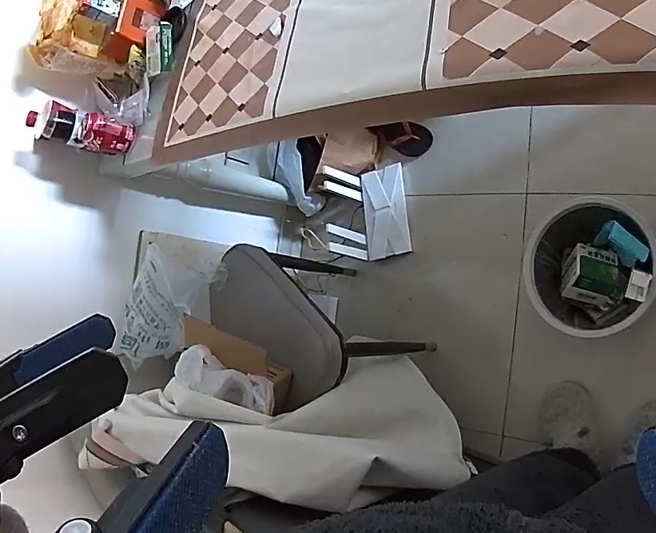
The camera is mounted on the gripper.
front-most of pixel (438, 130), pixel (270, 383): pixel (270, 383)
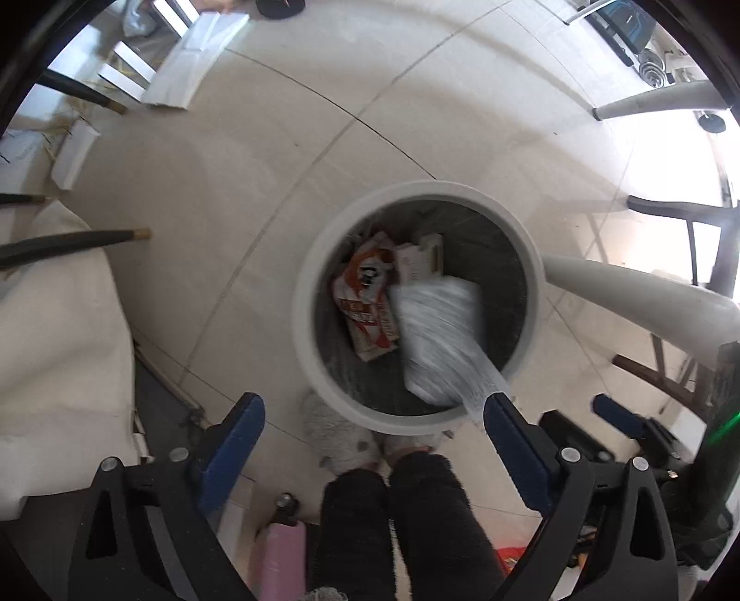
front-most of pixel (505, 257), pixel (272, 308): pixel (505, 257)
